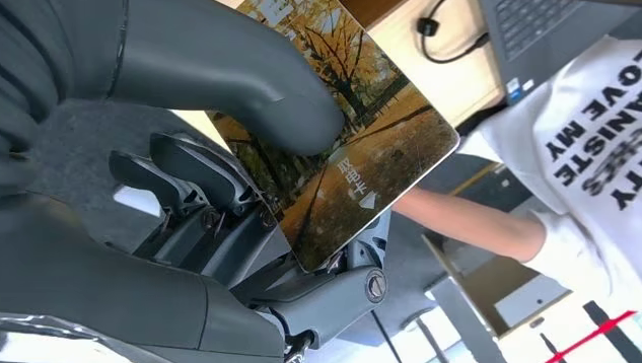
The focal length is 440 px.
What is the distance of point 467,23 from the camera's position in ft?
1.690

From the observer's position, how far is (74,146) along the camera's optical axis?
1276mm

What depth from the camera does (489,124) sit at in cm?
91.9

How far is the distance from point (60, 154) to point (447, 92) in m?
1.151

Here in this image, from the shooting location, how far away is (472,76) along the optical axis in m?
0.587

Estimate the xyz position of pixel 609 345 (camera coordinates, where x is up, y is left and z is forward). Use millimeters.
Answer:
(-1750, -3079, 4471)

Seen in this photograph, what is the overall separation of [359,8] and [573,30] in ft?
1.456

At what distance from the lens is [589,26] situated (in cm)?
59.8

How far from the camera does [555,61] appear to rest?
620 mm

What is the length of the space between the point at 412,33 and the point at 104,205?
1.309 meters

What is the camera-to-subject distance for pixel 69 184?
136.2 cm

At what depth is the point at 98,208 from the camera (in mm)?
1477

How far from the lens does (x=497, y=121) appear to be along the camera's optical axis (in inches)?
35.34

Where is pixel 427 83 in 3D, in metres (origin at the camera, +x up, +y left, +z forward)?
(0.125, -0.137, 0.561)

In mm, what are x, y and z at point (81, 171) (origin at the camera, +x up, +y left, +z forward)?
(28, 727, 1345)
